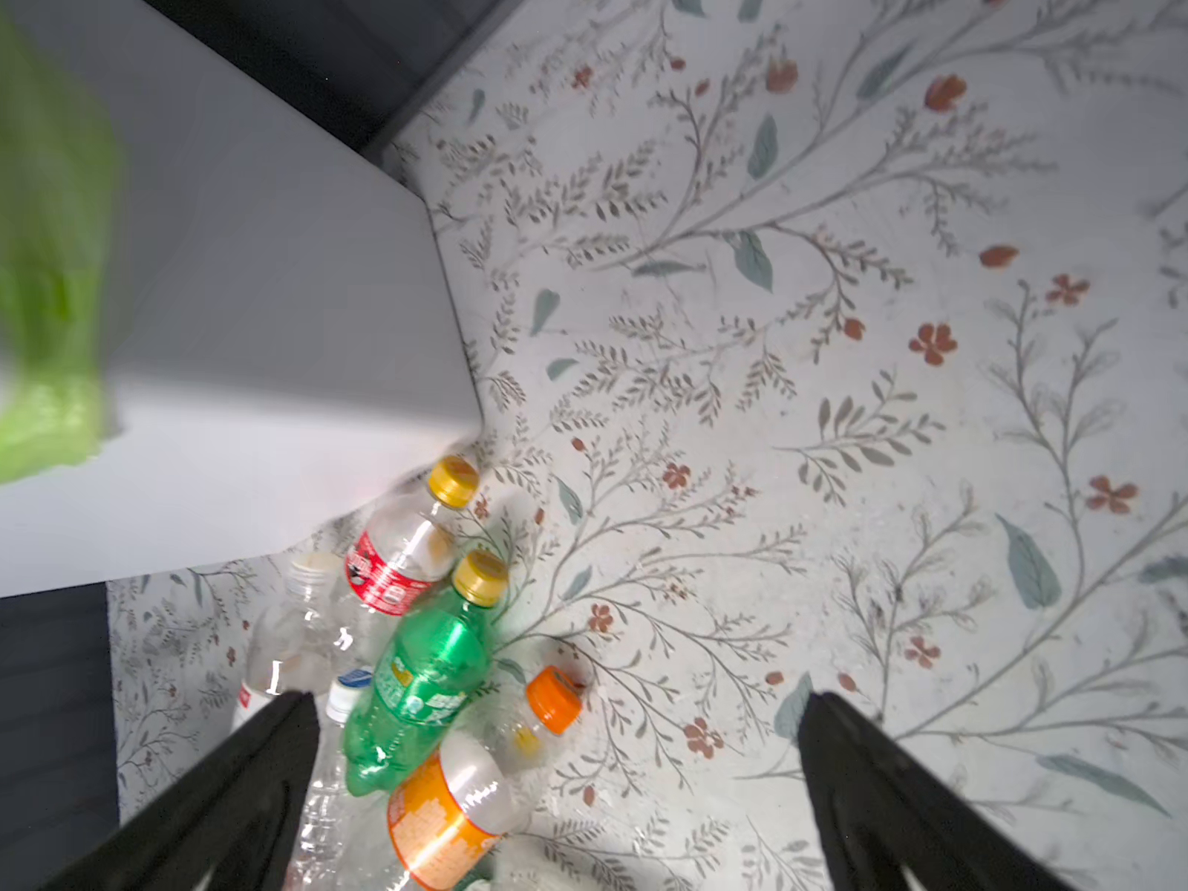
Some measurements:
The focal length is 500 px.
- If the red label at 384,589 slid sideways at a constant speed, which way, right or left, would get it out of the photo sooner?
= left
- Rotating the image by a half turn, which half holds the red label at 384,589, left or right?
= right
